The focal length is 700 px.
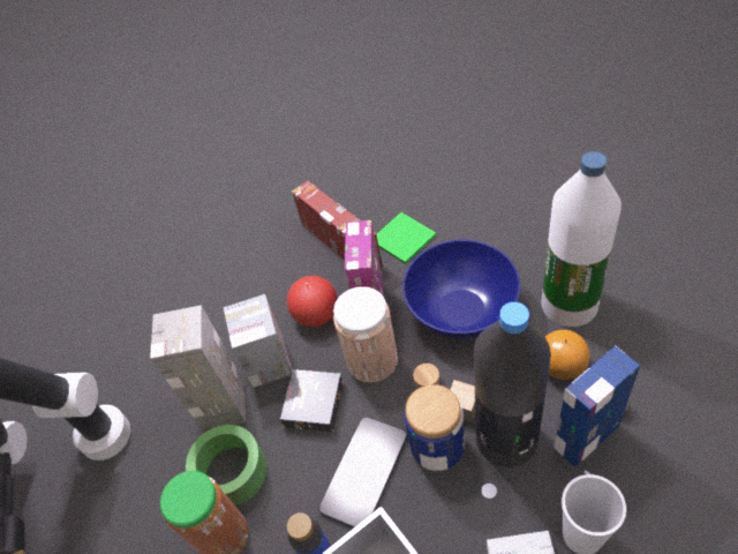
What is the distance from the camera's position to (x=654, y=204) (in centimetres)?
121.3

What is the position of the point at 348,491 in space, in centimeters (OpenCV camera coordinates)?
(-2.8, 29.6, 96.2)

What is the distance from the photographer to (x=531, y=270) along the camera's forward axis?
116.1 cm

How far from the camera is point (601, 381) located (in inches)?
32.90

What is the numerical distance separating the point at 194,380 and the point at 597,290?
59.3 centimetres

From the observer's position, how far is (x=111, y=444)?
102.9cm

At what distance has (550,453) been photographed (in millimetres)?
967

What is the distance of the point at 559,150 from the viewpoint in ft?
4.344

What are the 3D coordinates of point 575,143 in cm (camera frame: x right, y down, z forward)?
(39.6, -25.5, 133.0)

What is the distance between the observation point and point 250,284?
1.221 m

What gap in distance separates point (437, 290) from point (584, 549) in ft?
1.496

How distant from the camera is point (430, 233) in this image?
1229mm

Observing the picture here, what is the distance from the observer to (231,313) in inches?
40.85

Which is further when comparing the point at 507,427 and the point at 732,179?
the point at 732,179

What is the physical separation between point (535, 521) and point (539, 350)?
277 mm

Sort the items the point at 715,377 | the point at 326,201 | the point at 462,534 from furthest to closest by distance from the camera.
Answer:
1. the point at 326,201
2. the point at 715,377
3. the point at 462,534

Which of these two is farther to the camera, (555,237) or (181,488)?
(555,237)

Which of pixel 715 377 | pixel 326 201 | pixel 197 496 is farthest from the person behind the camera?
pixel 326 201

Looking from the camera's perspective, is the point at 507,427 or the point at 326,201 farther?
the point at 326,201

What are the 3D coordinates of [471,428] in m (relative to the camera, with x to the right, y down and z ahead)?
(0.147, 0.219, 1.004)

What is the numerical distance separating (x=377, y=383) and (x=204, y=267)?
1.338 feet

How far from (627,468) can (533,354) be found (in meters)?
0.295

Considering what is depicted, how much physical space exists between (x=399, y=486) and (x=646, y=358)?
1.357 ft
